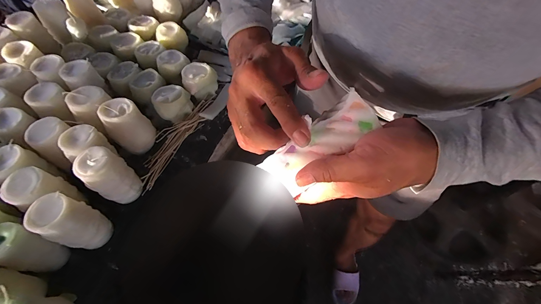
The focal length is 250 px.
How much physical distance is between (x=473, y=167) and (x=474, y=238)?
1.205 meters

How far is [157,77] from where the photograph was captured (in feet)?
1.807

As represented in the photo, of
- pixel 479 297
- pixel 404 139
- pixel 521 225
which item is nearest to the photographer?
pixel 404 139

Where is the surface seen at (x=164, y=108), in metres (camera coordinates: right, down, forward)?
(-0.219, -0.089, 0.512)

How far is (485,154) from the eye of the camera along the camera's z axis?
0.637ft

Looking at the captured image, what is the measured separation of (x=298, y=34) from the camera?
703mm

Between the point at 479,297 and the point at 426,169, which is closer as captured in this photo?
the point at 426,169

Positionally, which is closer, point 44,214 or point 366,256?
point 44,214

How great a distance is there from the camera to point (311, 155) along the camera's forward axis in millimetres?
237

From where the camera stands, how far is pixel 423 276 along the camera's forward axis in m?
1.005

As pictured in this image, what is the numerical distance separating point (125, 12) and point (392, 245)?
1.256 m

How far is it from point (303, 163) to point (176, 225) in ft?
1.274

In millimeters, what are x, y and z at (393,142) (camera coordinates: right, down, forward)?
(96, -8, 194)

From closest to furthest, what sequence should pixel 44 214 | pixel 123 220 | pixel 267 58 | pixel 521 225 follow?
1. pixel 267 58
2. pixel 44 214
3. pixel 123 220
4. pixel 521 225

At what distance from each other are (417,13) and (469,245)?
125.0 cm

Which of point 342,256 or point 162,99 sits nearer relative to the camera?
point 162,99

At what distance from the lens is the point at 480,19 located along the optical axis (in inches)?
6.91

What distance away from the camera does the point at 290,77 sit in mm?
270

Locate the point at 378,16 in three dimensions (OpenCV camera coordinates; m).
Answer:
(0.101, -0.126, 0.230)

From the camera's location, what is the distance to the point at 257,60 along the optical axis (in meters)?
0.244

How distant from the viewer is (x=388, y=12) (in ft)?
0.719

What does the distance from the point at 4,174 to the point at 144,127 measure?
208mm

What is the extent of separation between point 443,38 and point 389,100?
12.4 cm
